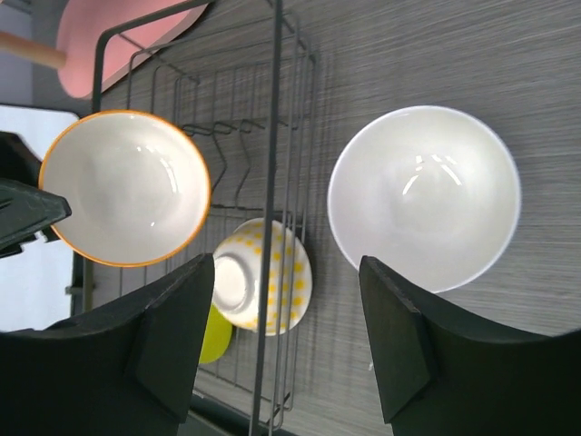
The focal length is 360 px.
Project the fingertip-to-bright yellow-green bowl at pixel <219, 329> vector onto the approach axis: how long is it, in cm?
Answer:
7.4
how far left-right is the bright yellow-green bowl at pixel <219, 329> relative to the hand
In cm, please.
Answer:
left: 7.8
